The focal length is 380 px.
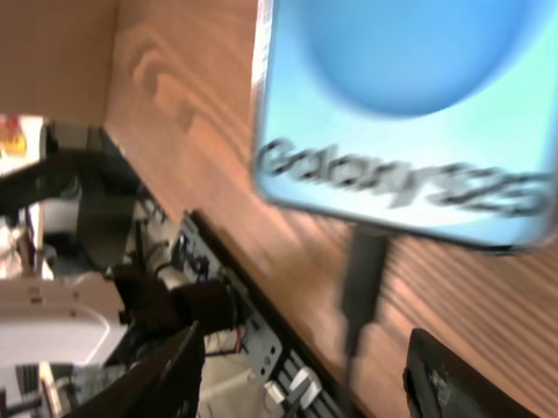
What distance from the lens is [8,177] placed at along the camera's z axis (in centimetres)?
121.3

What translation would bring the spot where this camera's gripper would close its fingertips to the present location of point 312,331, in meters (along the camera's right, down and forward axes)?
(0.027, 0.090, 0.286)

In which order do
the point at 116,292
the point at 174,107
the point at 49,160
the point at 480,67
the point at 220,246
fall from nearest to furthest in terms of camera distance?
the point at 480,67 → the point at 116,292 → the point at 220,246 → the point at 174,107 → the point at 49,160

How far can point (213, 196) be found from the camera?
0.503 metres

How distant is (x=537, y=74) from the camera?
6.3 cm

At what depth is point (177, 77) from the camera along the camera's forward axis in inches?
21.65

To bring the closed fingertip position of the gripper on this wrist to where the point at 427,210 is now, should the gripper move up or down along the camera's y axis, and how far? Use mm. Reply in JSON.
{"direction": "up", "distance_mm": 34}

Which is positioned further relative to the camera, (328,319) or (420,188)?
(328,319)

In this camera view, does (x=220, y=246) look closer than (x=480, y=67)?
No

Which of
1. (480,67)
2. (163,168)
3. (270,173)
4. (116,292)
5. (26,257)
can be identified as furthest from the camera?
(26,257)

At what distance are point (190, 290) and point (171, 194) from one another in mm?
228

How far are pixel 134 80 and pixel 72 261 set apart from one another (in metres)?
1.873

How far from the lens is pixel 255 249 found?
44.3 centimetres

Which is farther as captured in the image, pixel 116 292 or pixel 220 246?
pixel 220 246

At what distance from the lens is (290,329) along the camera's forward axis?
0.401m

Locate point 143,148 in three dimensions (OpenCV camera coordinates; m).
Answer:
(-0.230, -0.104, 0.660)

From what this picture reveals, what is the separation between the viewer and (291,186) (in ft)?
0.309

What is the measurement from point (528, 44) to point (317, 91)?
0.141 feet

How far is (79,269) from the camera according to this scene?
219.8 centimetres

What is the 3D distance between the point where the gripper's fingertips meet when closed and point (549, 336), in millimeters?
208

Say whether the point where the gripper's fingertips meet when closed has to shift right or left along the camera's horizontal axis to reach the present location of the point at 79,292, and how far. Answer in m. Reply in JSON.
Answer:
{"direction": "left", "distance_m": 0.170}

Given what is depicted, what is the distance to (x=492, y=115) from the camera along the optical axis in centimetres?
6.8

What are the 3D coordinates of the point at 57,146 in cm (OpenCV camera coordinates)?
(-96.4, -27.2, 171.0)

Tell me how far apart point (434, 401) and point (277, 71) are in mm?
82

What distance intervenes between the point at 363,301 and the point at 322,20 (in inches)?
2.61

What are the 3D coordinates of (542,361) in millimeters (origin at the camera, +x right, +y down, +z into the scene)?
(166, 96, 224)

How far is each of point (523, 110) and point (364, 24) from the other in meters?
0.038
